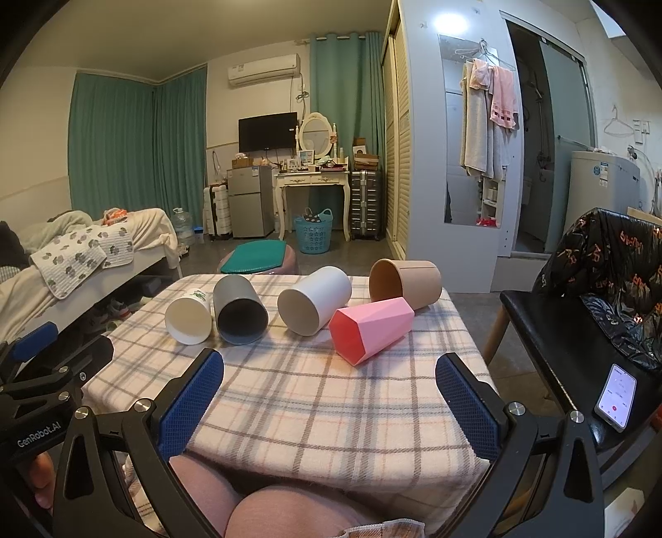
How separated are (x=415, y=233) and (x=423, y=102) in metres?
0.752

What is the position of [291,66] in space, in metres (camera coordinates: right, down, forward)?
(-0.447, -2.434, 2.156)

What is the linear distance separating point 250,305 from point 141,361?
7.37 inches

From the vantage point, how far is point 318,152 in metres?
2.590

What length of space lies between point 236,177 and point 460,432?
2.881 m

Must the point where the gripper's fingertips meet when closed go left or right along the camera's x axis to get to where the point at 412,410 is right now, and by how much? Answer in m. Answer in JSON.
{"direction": "right", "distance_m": 0.079}

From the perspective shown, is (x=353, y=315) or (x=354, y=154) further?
(x=354, y=154)

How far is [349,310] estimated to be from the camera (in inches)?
11.29

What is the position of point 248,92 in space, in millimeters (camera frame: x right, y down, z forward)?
(-1017, -2290, 2420)

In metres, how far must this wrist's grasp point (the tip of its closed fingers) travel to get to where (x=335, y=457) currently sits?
0.124

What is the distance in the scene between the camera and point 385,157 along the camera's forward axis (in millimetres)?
2505

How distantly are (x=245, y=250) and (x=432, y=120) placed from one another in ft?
3.764

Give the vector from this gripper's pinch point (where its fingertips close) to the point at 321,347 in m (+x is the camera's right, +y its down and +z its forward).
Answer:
(-0.013, 0.053, 0.189)

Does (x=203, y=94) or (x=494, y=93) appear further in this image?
(x=203, y=94)

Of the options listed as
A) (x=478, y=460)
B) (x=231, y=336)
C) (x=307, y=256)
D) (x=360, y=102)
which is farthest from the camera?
(x=360, y=102)

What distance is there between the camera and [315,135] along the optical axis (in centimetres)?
252.0

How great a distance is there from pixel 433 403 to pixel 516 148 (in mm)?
1605

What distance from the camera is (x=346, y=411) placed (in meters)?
0.225

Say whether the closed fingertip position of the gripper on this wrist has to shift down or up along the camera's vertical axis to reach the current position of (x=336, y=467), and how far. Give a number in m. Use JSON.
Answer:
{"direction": "down", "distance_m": 0.119}

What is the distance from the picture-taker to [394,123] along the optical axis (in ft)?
6.159

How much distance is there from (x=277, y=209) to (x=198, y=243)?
1072mm

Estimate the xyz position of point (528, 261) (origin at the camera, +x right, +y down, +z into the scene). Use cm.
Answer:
(134.6, -11.2, 134.2)

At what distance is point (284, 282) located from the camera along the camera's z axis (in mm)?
503

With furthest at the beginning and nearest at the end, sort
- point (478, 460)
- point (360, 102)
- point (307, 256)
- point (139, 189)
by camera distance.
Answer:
point (139, 189) → point (360, 102) → point (307, 256) → point (478, 460)

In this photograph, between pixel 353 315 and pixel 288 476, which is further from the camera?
pixel 353 315

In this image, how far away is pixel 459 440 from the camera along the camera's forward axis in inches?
6.88

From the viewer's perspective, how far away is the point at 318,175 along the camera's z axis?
2379mm
